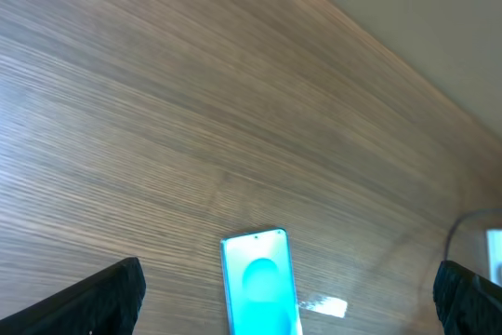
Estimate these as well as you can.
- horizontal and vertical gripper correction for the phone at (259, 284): 33 mm to the left / 157 mm down.
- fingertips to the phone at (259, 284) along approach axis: 142 mm.
